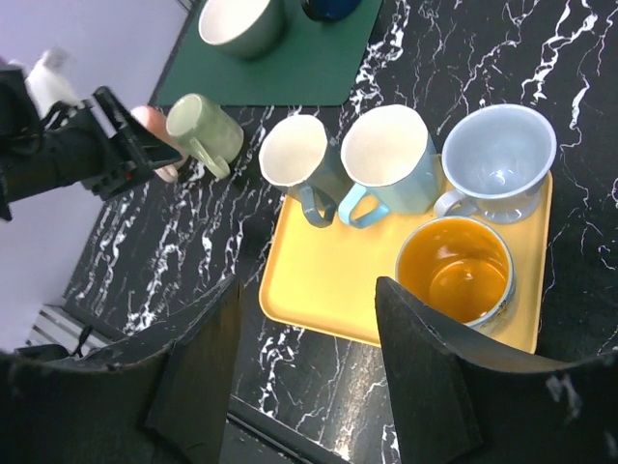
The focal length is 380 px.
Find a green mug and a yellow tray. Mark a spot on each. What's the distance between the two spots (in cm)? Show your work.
Green mug: at (204, 130), depth ≈ 54.4 cm
Yellow tray: at (328, 280), depth ≈ 45.2 cm
Offset across the image ≈ 27.0 cm
Depth offset = 54.4 - 45.2 = 9.2 cm
Straight-line distance = √(offset across the image² + depth offset²) = √(27.0² + 9.2²) = 28.5 cm
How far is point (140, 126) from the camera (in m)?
0.454
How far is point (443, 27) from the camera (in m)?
0.491
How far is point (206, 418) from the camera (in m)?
0.098
